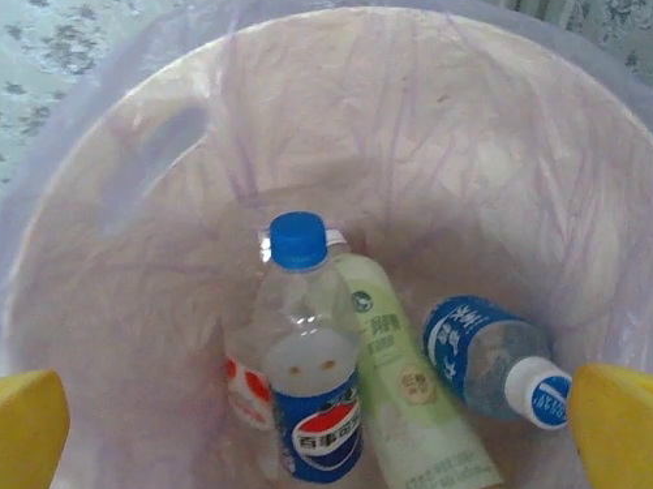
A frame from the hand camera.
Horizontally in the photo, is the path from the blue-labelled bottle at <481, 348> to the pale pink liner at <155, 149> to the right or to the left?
Left.

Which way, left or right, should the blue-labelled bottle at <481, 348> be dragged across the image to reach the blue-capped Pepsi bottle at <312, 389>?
Left.

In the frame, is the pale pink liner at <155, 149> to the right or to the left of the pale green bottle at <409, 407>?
Left.

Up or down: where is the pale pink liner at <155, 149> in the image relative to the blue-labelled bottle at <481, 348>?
Up.

